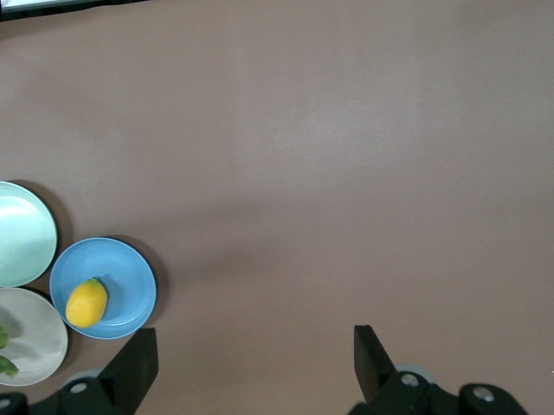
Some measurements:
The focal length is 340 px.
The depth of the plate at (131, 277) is 63.8 cm.
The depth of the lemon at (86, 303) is 59.2 cm.
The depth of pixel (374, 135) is 60.8 cm.
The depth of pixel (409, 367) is 66.5 cm.
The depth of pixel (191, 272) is 64.5 cm.
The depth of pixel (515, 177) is 61.5 cm.
